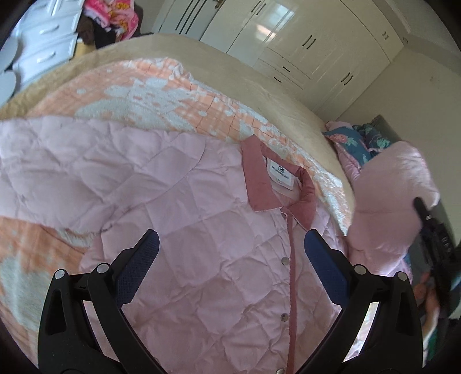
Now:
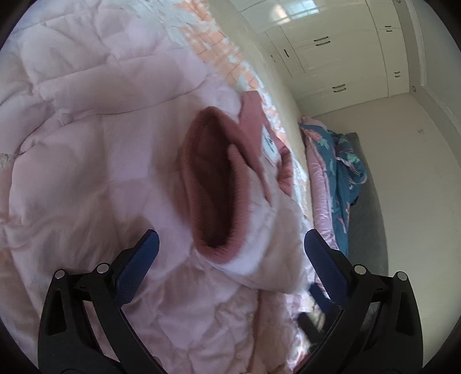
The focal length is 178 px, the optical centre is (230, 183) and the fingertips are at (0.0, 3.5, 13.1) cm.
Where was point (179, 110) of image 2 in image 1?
[191, 183]
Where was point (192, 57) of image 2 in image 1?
[189, 137]
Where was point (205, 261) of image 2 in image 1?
[232, 275]
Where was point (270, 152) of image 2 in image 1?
[285, 179]
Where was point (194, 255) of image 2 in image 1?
[223, 271]
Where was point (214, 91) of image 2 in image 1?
[214, 156]
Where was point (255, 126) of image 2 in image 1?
[258, 167]
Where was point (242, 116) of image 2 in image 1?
[243, 164]
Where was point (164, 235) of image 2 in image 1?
[198, 260]
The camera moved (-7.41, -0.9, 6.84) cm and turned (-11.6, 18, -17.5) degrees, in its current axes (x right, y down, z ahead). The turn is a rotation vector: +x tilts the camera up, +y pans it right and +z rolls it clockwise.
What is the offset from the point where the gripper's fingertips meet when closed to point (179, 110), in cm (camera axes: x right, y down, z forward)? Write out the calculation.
In image 1: (191, 183)
Lens distortion: small
With the camera's turn undone = (191, 183) rotated by (11.6, -18, 17.5) degrees = (133, 121)
Parallax in x = 133 − 179 = -46 px
Pixels from centre = 133 − 230 = -97 px
Depth = (focal length × move right − pixels from centre × move ahead) ÷ parallax = (178 × (-7.41) − (-97) × 6.84) ÷ (-46) = (-1318.98 − (-663.48)) ÷ (-46) = -655.5 ÷ (-46) = 14.2 cm
Right of the camera ≈ -4.5 cm
Down from the camera ≈ -6.4 cm
From the fingertips = (right, down, depth) − fingertips = (-4.5, -6.4, 14.2) − (0.0, 3.5, 13.1) = (-4.5, -9.9, 1.1) cm
Would closing now pinch that exact spot? no
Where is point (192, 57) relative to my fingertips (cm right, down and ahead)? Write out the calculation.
In image 1: (189, 137)
Lens distortion: too large to triangulate
Depth ≈ 18.1 cm
Right of the camera ≈ -4.8 cm
Down from the camera ≈ -16.1 cm
From the fingertips = (right, down, depth) − fingertips = (-4.8, -16.1, 18.1) − (0.0, 3.5, 13.1) = (-4.8, -19.6, 5.0) cm
Would closing now pinch that exact spot? no
